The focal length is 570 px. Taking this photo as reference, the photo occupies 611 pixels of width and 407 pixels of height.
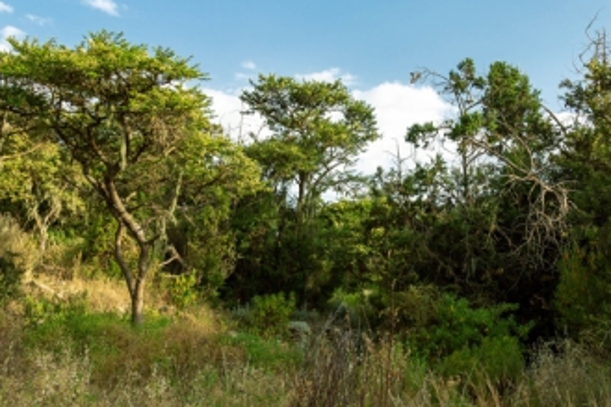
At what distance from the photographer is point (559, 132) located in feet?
28.2

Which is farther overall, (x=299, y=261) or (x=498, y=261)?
(x=299, y=261)

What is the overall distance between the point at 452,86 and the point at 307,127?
417 inches

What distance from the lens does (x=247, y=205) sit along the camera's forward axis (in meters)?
16.3

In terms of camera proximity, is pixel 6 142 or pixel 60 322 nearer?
pixel 60 322

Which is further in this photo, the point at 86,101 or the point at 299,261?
the point at 299,261

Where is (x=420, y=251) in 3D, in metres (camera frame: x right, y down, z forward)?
(2.05, 0.84, 9.99)

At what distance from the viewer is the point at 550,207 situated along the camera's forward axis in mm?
8815

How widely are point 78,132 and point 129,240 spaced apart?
5.98 meters

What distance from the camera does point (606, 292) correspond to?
721cm

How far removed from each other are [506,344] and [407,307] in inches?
74.4

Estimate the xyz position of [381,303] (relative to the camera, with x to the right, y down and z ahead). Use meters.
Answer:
(1.38, 1.75, 10.15)

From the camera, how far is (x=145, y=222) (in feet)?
47.5

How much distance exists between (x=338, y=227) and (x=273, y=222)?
9.25 ft

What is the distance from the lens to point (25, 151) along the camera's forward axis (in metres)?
13.9

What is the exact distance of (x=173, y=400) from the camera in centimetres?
427

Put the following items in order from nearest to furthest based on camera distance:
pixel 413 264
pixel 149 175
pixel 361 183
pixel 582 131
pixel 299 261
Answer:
pixel 582 131 → pixel 413 264 → pixel 149 175 → pixel 299 261 → pixel 361 183

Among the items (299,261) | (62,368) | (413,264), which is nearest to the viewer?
(62,368)

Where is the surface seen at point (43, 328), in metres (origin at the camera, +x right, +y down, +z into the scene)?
(-3.78, 1.79, 9.06)

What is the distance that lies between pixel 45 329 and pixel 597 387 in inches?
294

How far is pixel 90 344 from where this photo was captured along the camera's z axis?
8.13 meters

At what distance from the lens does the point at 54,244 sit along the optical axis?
15393 millimetres

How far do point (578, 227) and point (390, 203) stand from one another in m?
3.44
